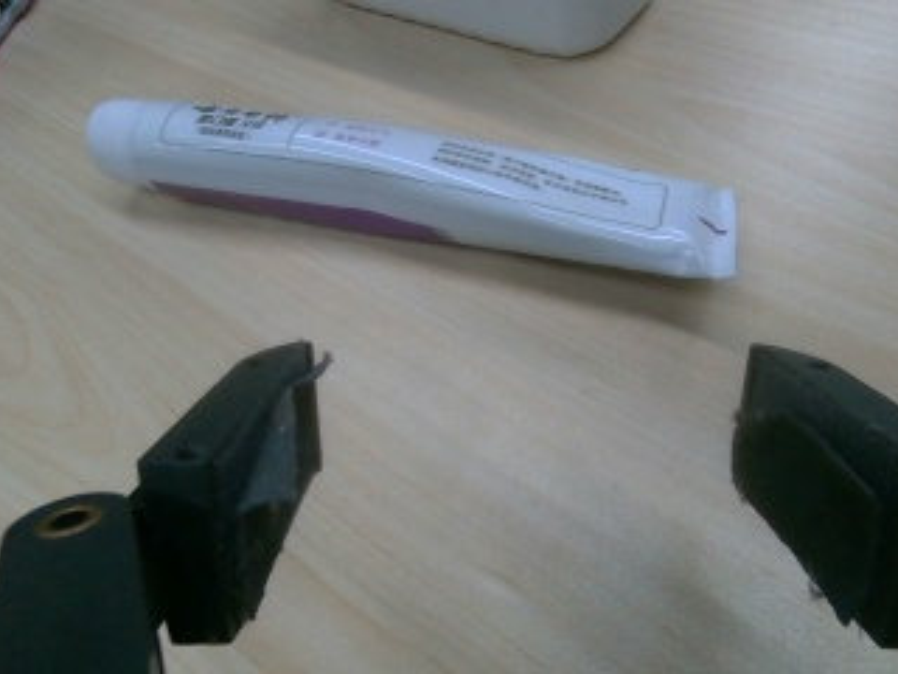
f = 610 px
> Give me a length estimate for the toothpaste tube.
1) 0.134 m 2) 0.198 m 3) 0.293 m
2
> Ignore everything else; how wide is the toothpaste tube?
1) 0.016 m 2) 0.051 m 3) 0.029 m 4) 0.009 m
3
> depth from camera for the toothpaste tube
1) 0.096 m 2) 0.164 m
2
